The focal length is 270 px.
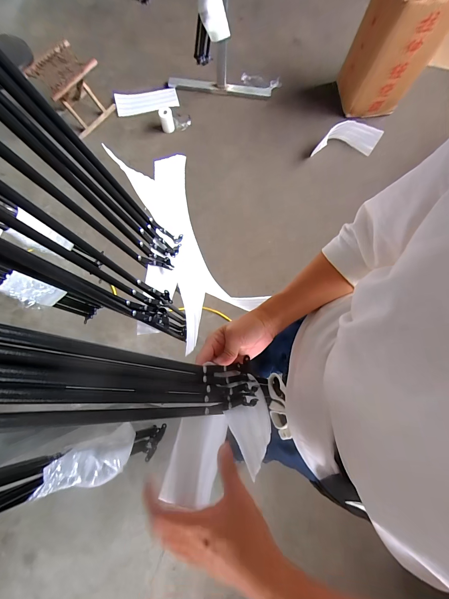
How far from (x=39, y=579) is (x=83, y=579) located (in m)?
0.17

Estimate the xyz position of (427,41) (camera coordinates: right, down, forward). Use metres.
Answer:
(0.924, -1.170, 1.220)

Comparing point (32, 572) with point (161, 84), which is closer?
point (32, 572)

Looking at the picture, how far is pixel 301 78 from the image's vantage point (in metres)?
1.95

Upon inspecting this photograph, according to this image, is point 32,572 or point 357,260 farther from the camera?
point 32,572

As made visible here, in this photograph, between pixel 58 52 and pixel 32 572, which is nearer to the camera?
pixel 32 572

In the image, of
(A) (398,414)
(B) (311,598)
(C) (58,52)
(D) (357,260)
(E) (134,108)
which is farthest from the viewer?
(E) (134,108)

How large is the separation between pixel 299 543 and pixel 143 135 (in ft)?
7.00

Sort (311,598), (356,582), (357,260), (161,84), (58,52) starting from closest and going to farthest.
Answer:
(311,598), (357,260), (356,582), (58,52), (161,84)

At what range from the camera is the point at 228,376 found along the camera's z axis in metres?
0.35

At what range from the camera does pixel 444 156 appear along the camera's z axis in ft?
0.74

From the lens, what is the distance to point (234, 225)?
1446 millimetres

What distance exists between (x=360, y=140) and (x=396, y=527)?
1.79m

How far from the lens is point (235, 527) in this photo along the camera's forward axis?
9.48 inches

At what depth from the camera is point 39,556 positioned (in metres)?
1.13

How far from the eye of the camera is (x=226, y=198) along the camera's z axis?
1498 mm

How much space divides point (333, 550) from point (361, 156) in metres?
1.91

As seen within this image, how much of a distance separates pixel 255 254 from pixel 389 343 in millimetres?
1261

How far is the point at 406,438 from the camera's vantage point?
18.0 cm

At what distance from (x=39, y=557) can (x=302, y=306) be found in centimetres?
157.8

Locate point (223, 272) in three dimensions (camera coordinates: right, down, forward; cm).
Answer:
(-0.7, -13.6, 135.5)

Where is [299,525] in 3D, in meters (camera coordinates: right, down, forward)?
(0.323, 0.975, 1.159)

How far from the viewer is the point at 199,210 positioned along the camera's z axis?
144.5cm
